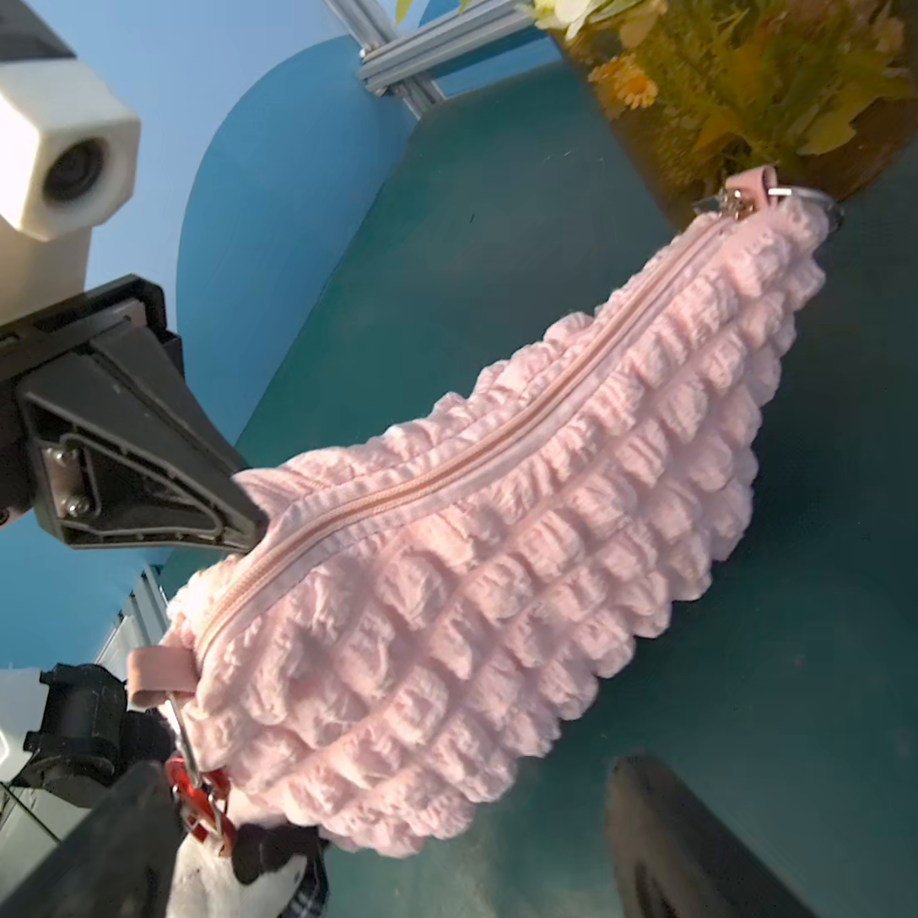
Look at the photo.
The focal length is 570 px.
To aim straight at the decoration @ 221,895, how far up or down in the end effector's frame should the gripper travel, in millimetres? 146 mm down.
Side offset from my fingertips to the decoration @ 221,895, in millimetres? 61 mm to the left.
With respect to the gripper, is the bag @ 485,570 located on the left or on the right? Right.
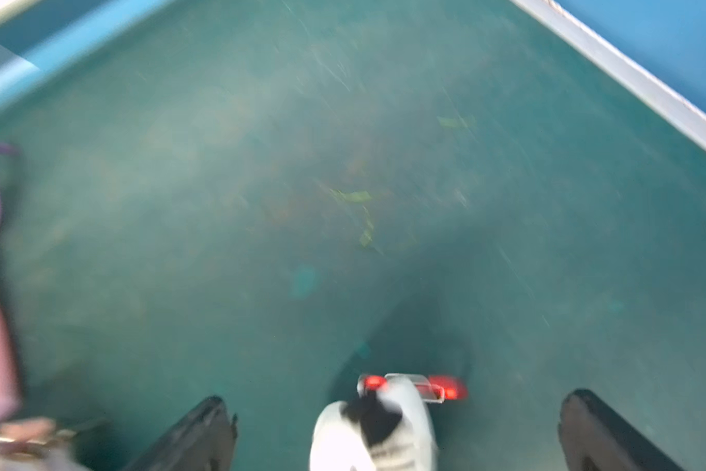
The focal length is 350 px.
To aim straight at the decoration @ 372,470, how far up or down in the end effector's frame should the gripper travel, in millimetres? 69 mm down.
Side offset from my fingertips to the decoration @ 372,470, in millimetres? 8 mm to the left.
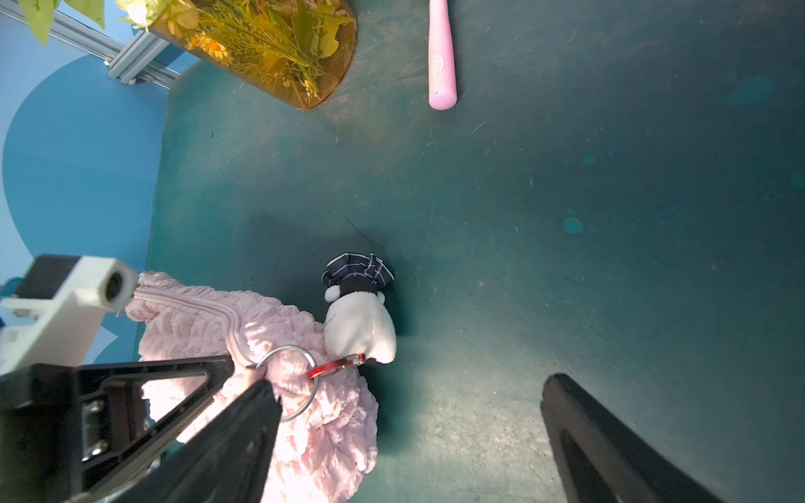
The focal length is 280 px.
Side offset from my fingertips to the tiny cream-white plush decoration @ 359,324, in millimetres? 36 mm to the left.
